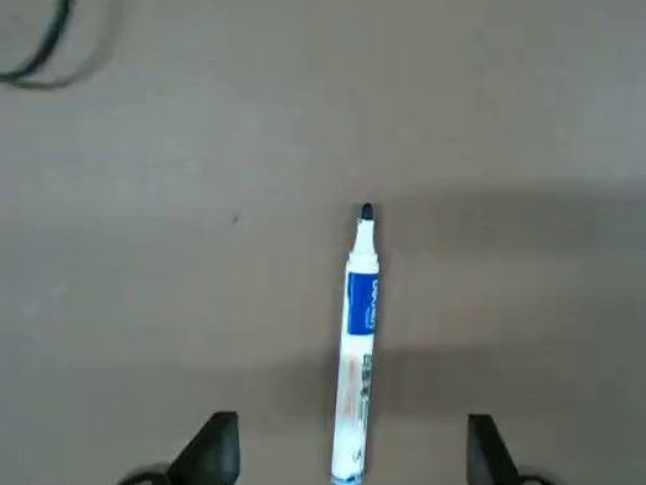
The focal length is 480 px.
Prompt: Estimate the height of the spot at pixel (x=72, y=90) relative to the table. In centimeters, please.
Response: 0.0 cm.

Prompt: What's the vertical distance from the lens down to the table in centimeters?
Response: 21.9 cm.

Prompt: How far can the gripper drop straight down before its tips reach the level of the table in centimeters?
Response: 7.3 cm.

